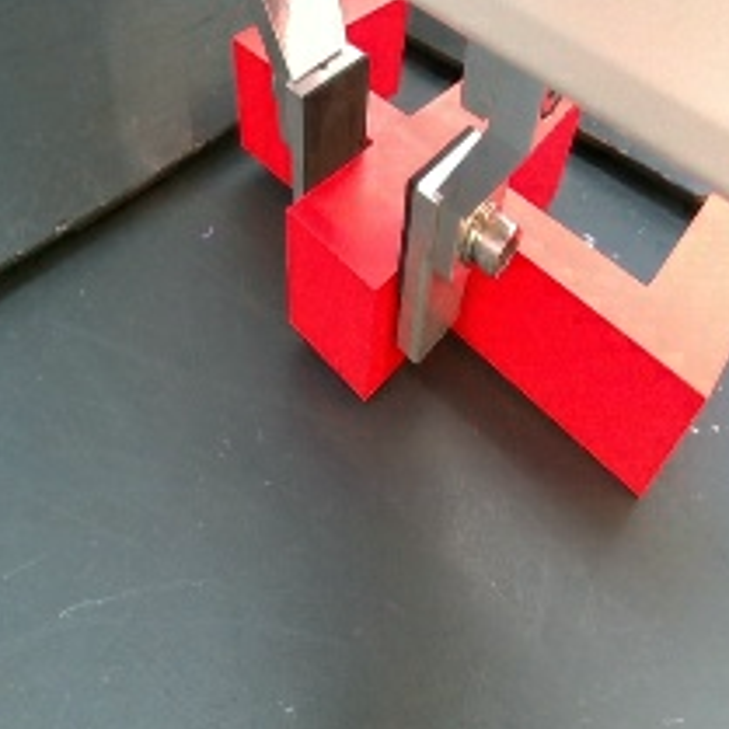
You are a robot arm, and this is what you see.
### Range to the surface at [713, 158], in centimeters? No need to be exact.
Approx. 6 centimeters.

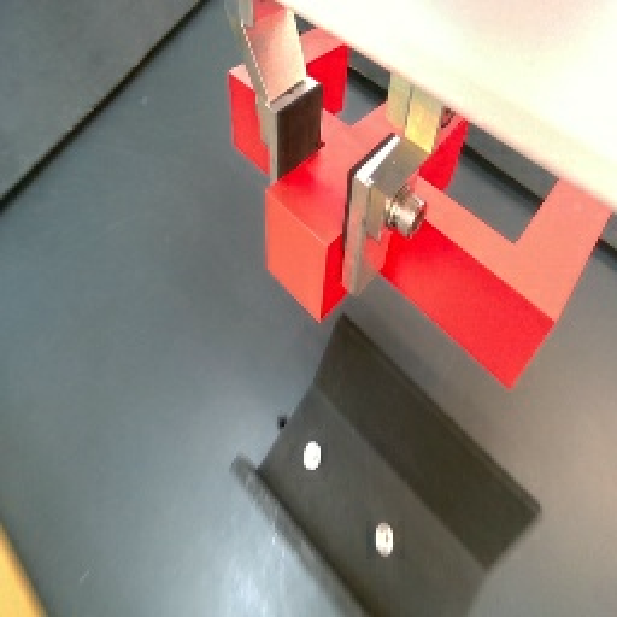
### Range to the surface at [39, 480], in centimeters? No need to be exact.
Approx. 24 centimeters.

